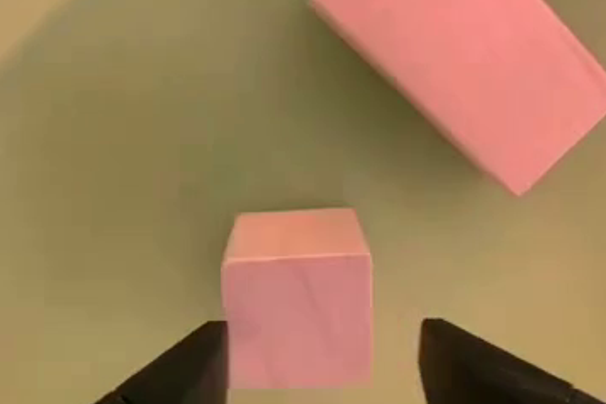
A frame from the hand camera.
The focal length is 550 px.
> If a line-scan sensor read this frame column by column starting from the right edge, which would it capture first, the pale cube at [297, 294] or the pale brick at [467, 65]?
the pale brick
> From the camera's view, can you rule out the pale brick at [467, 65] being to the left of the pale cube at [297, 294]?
yes
